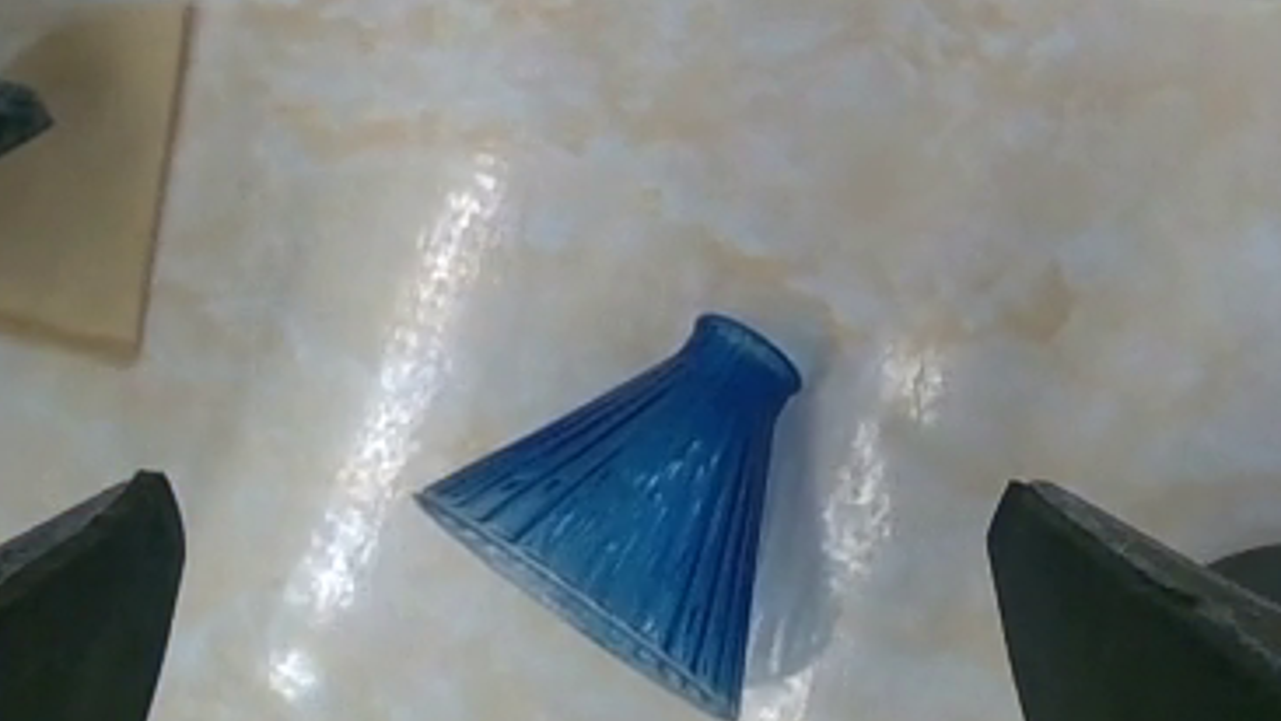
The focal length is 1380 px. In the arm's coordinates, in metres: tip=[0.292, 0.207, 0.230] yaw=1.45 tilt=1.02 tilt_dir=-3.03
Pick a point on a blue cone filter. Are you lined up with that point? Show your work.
Blue cone filter: pixel (614, 512)
Where the gripper would land if lowered vertically: (890, 484)
Gap right in the image ≈ -0.060 m
Gap up in the image ≈ -0.006 m
Image right, in the arm's axes = (cos(yaw), sin(yaw)) = (cos(1.45), sin(1.45)) = (0.121, 0.993)
Image up, in the arm's axes = (-sin(yaw), cos(yaw)) = (-0.993, 0.121)
Move = gap right × image right + gap up × image up = -0.060 × (0.121, 0.993) + (-0.006) × (-0.993, 0.121) = (-0.001, -0.060) m
New position = tip + move = (0.292, 0.207) + (-0.001, -0.060) = (0.291, 0.147) m
Distance to move = √((-0.001)² + (-0.060)²) = 0.060 m
Lined up (within 0.02 m)? 0.060 ≥ 0.02, so no
